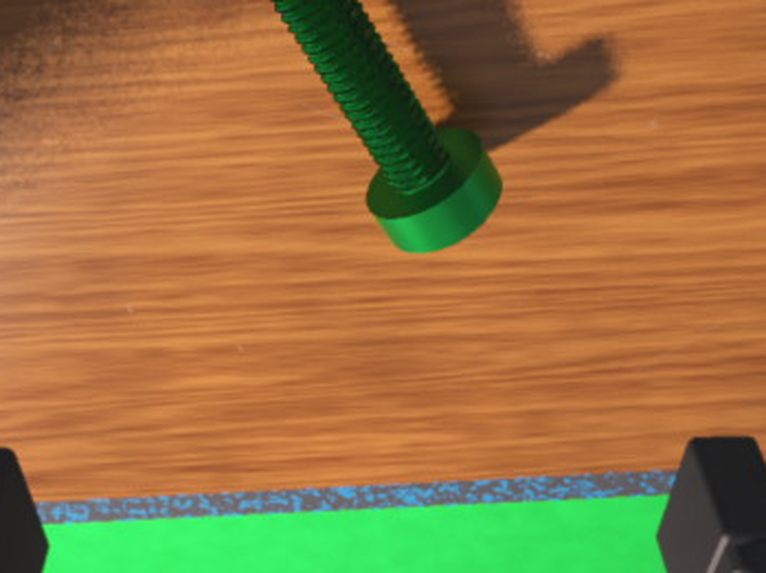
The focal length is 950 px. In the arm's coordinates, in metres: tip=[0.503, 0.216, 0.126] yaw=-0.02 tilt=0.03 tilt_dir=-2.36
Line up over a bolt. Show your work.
Bolt: at (352, 60)
Where the gripper would land: (358, 117)
Offset right in the picture ≈ 0.000 m
Offset up in the picture ≈ 0.016 m
Picture right, in the arm's axes = (cos(yaw), sin(yaw)) = (cos(-0.02), sin(-0.02)) = (1.000, -0.020)
Picture up, in the arm's axes = (-sin(yaw), cos(yaw)) = (0.020, 1.000)
Move = offset right × picture right + offset up × picture up = 0.000 × (1.000, -0.020) + 0.016 × (0.020, 1.000) = (0.000, 0.016) m
Target = tip + move = (0.503, 0.216) + (0.000, 0.016) = (0.503, 0.232) m
Distance to move = √(0.000² + 0.016²) = 0.016 m
Lined up before the move (within 0.02 m)? 0.016 < 0.02, so yes
